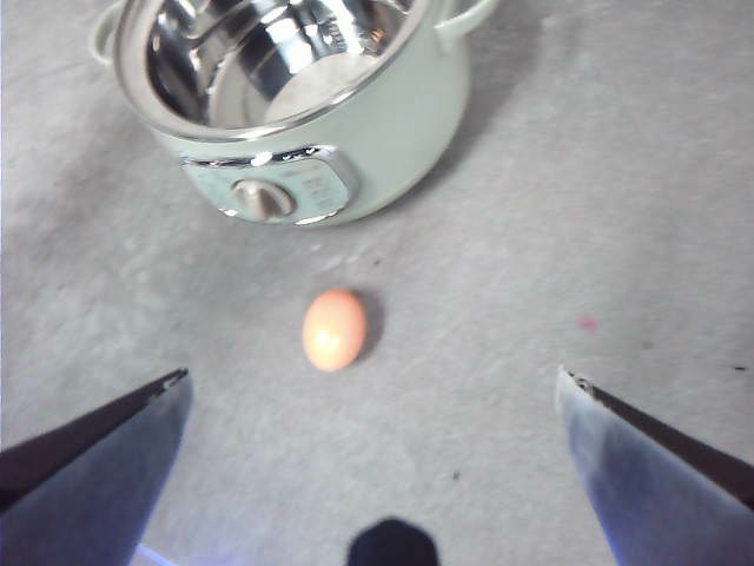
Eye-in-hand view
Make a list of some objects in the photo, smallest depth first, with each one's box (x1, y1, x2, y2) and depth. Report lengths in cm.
1. light green electric pot: [92, 0, 498, 225]; 30.6 cm
2. brown egg: [303, 289, 366, 371]; 36.4 cm

